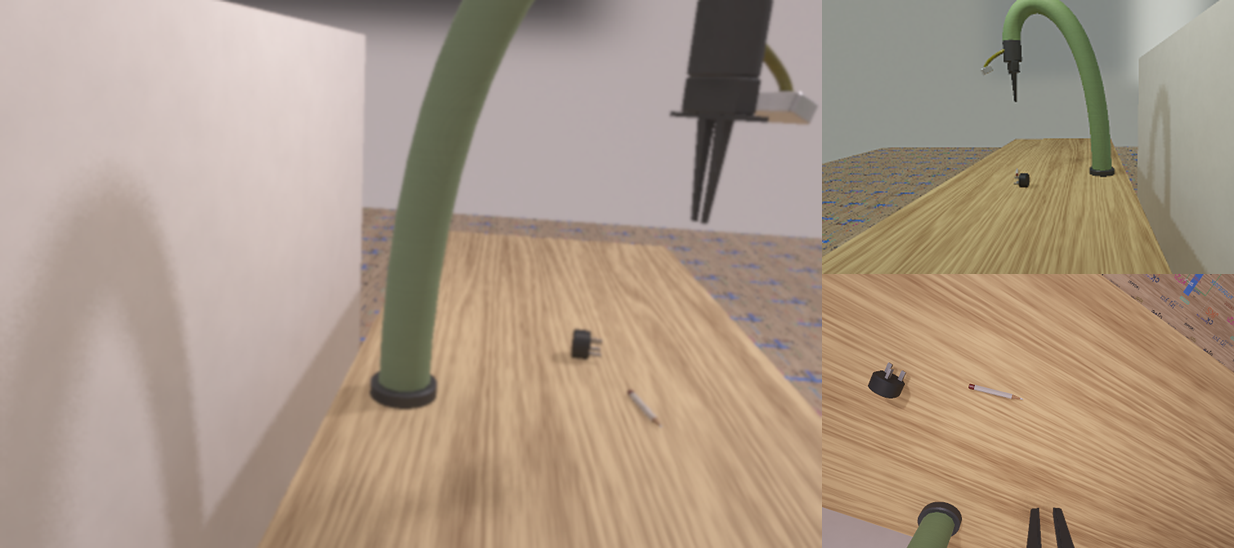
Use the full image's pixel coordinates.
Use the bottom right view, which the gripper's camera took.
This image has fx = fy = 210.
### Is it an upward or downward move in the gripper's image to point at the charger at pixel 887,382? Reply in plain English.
Up, toward the charger at pixel 887,382.

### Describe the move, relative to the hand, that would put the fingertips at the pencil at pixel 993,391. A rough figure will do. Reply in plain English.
3 in to the left, 1 in up and 10 in forward in the hand's frame.

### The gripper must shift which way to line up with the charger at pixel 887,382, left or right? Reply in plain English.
Left for the charger at pixel 887,382.

